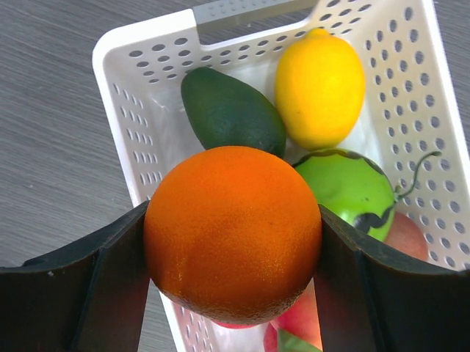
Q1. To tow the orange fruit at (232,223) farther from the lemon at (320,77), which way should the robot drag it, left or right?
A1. left

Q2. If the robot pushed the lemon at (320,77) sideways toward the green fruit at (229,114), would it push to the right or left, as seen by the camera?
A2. left

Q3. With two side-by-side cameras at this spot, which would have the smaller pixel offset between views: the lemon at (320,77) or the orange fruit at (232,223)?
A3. the lemon

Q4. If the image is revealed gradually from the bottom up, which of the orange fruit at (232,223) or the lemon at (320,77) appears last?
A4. the lemon

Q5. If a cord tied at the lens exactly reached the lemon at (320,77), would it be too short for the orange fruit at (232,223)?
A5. no

